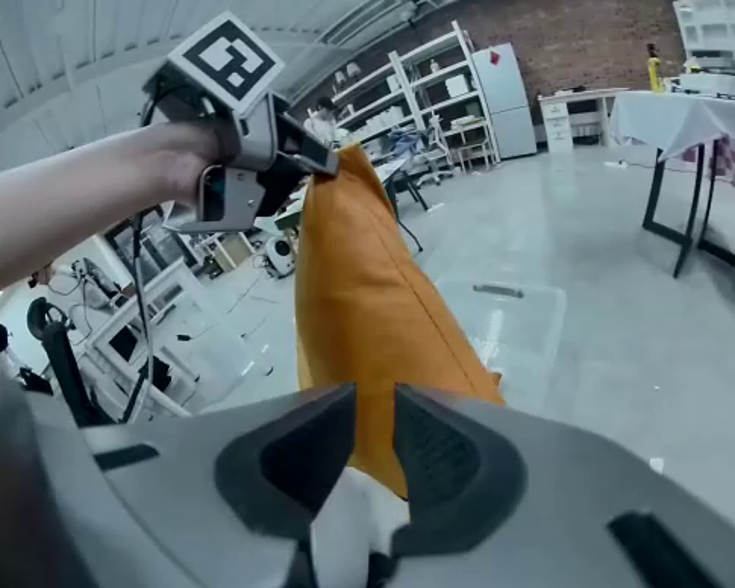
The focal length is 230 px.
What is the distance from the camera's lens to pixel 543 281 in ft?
3.10

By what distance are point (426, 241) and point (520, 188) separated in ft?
3.81

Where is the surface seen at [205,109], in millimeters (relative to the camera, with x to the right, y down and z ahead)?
(-111, -121, 107)

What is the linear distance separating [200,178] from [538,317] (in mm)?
858

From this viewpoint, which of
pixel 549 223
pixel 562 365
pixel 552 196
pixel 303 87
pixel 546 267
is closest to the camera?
pixel 562 365

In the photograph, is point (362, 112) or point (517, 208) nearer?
point (517, 208)

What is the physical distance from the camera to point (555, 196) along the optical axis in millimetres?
1439

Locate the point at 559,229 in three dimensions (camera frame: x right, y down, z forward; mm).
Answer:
(1218, -388, 1142)

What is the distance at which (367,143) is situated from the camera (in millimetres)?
3519

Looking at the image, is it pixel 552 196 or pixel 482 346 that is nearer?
pixel 482 346

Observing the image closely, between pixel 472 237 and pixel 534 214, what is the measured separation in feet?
1.73

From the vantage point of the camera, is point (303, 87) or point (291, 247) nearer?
point (291, 247)

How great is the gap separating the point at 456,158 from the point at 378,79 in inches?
74.75

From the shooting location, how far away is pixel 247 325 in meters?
1.96

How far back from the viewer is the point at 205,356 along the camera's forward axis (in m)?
1.84

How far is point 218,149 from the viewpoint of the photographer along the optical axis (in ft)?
0.43

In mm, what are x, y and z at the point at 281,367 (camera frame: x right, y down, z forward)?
(-511, 440, 1300)

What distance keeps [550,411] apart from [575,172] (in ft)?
7.91

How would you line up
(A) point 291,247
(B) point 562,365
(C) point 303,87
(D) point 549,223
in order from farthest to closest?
(C) point 303,87, (A) point 291,247, (D) point 549,223, (B) point 562,365

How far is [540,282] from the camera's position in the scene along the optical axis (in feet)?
3.11

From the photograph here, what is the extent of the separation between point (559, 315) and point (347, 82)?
4.62 metres

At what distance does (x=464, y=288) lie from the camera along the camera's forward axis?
2.600ft

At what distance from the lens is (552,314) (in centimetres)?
58.2
